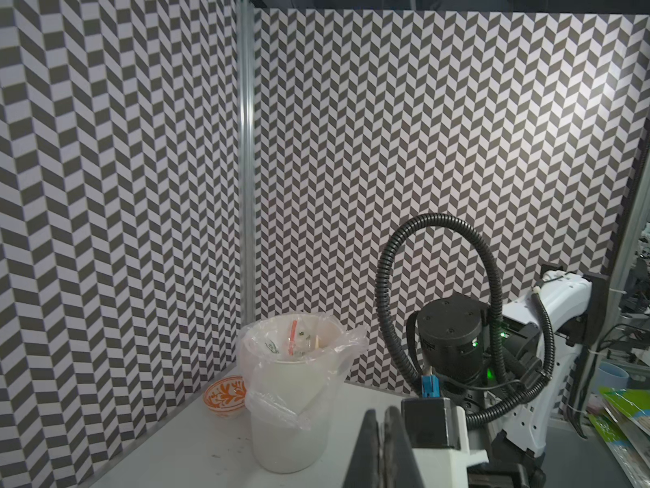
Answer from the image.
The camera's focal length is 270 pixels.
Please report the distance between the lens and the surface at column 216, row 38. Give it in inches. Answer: 27.7in
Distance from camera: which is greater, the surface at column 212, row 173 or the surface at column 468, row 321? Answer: the surface at column 212, row 173
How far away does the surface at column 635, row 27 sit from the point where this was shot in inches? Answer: 19.4in
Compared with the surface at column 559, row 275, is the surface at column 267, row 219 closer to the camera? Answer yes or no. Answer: no
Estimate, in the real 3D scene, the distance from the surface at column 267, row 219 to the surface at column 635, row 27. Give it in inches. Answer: 37.0in
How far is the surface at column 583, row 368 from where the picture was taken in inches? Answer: 21.5in
